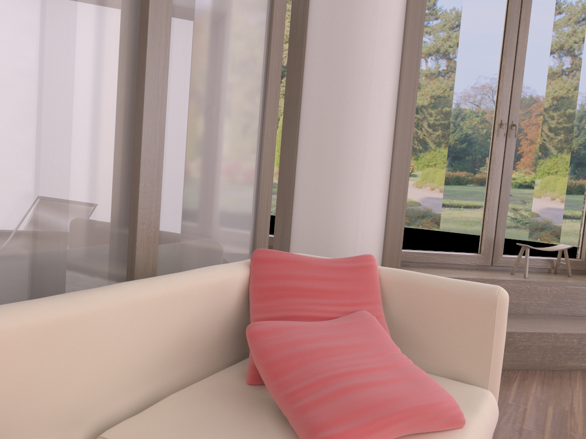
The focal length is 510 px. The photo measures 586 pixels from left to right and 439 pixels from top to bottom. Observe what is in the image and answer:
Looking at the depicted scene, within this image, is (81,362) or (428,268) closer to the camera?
(81,362)

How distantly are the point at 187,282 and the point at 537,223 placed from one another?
3.25m

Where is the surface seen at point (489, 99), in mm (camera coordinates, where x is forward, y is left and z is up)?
(3716, -1440, 882)

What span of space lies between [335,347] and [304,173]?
2.10 metres

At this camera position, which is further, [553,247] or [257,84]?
[553,247]

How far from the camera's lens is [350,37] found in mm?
3222

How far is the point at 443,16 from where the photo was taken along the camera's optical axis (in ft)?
11.8

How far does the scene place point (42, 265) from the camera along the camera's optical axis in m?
1.40

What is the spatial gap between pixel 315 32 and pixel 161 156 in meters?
2.05

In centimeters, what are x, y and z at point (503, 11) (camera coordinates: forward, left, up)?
(367, -152, 151)

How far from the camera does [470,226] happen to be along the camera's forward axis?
3.79 metres

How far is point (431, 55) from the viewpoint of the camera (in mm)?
3598

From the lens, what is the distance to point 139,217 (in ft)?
5.29

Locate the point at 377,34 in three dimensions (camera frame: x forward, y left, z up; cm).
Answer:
(314, -52, 114)

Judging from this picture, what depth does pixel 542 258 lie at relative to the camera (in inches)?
154

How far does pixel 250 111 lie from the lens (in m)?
2.10

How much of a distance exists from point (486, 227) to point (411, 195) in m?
0.64

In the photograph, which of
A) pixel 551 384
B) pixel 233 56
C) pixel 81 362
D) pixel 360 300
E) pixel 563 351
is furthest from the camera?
pixel 563 351

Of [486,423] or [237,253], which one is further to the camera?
[237,253]

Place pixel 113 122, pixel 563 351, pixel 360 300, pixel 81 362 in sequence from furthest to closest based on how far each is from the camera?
pixel 563 351
pixel 360 300
pixel 113 122
pixel 81 362

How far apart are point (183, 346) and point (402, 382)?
63cm

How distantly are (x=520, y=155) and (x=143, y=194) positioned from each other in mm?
3120

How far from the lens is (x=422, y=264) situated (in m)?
3.75
